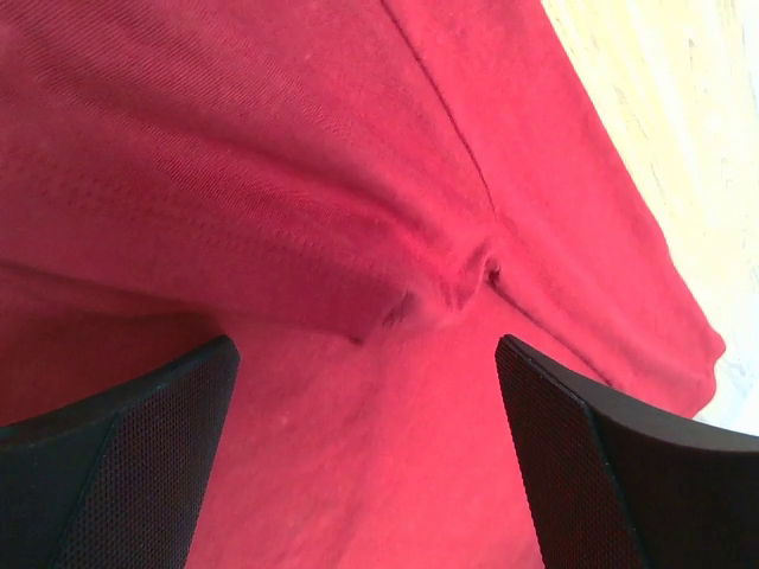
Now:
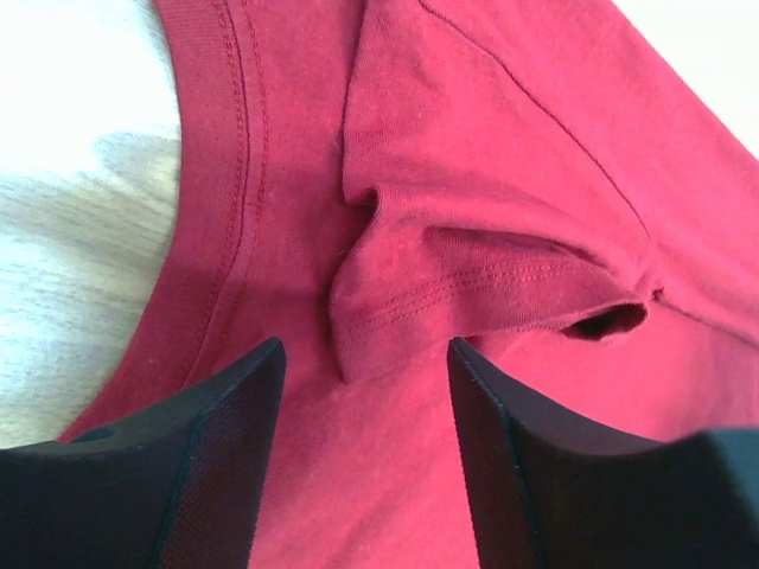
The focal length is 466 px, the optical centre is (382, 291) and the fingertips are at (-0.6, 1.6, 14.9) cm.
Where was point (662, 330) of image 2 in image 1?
[496, 326]
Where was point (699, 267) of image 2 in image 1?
[547, 261]
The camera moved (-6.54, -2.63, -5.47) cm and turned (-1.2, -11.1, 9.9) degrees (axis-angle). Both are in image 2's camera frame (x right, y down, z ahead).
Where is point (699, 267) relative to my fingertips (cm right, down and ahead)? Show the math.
In image 1: (547, 261)
Lens distortion: small
With the camera's turn undone = (547, 261) rotated by (1.2, 11.1, -9.9) degrees = (648, 209)
Disparity in y = 209 - 267 = -58 px
Pixels from centre = 209 - 291 = -82 px
Depth = (focal length × move down - pixels from centre × move ahead) / disparity = (466 × (-2.63) - (-82) × (-5.47)) / (-58) = (-1225.58 - 448.54) / (-58) = -1674.12 / (-58) = 28.9 cm
Right of the camera ≈ 19.9 cm
Down from the camera ≈ -1.5 cm
Offset = (right, down, depth) - fingertips = (19.9, -1.5, 28.9) - (-0.6, 1.6, 14.9) = (20.5, -3.1, 14.0) cm
Between the fingers? no
